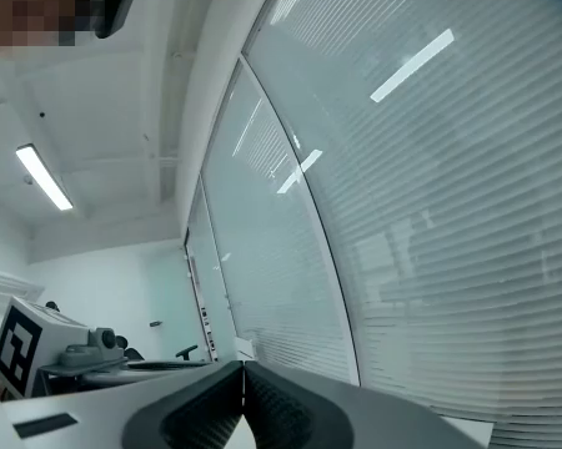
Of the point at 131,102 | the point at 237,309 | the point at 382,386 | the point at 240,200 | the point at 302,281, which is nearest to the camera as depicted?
the point at 382,386

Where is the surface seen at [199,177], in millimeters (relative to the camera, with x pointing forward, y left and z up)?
(1713, 763, 472)

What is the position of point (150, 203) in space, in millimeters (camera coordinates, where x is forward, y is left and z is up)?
(3129, 2452, 491)

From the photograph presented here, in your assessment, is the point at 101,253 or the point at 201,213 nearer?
the point at 201,213

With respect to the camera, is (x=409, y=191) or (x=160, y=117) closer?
(x=409, y=191)

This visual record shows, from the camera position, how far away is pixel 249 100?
890mm

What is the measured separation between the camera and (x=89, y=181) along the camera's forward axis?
6.834 ft

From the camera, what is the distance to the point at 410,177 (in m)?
0.383

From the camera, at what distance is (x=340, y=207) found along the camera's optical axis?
539mm

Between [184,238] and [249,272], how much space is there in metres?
2.420

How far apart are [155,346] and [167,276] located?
1183 mm

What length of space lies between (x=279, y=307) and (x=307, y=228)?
38.8 centimetres

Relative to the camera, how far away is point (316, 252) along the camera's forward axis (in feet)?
1.980

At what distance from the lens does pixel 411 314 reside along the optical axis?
14.47 inches

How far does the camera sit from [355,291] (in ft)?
1.629

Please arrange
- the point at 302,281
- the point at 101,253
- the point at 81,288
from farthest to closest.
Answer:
the point at 101,253, the point at 81,288, the point at 302,281

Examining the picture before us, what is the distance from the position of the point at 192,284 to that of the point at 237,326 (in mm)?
2078

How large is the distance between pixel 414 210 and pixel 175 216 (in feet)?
12.091

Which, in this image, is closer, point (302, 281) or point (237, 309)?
point (302, 281)

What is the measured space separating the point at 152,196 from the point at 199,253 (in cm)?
200.8

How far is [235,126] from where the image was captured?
1.037 meters

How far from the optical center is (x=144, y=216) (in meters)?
2.960

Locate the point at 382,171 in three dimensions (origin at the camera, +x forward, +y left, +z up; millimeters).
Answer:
(434, -238, 129)
